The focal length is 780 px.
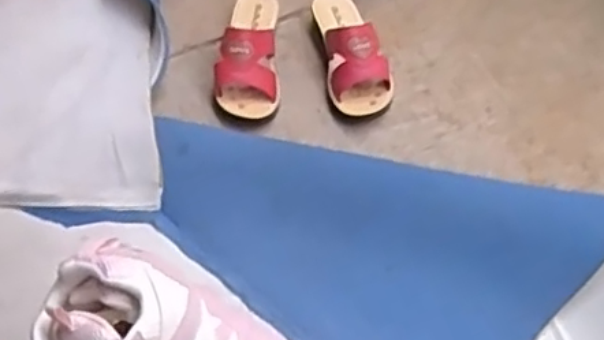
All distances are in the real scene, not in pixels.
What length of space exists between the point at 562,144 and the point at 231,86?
44.2cm

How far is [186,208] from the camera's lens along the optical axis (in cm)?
91.1

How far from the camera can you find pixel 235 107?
3.341 ft

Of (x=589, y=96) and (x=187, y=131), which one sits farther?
(x=589, y=96)

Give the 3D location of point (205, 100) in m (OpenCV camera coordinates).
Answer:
(-0.130, -0.094, 1.048)

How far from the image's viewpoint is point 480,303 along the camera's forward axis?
0.83 metres

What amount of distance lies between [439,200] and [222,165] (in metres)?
0.26

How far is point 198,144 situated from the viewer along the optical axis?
36.81 inches

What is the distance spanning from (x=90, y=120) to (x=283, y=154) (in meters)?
0.24

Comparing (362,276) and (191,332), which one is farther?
(362,276)

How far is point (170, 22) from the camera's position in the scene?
1129 mm

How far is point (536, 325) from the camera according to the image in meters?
0.83

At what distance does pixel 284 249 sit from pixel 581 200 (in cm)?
33.4

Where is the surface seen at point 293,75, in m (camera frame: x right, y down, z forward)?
(-0.012, -0.127, 1.049)

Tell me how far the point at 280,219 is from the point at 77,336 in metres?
0.36

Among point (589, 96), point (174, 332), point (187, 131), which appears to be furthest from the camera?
point (589, 96)

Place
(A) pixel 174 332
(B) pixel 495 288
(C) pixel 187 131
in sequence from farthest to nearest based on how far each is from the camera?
(C) pixel 187 131
(B) pixel 495 288
(A) pixel 174 332

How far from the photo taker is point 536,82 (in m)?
1.09

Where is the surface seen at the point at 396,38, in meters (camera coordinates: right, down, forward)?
(0.134, -0.185, 1.099)

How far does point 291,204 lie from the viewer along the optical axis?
893 millimetres

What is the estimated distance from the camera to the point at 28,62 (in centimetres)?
104.0

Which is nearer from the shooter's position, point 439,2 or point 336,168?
point 336,168

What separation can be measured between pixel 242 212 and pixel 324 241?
0.337ft
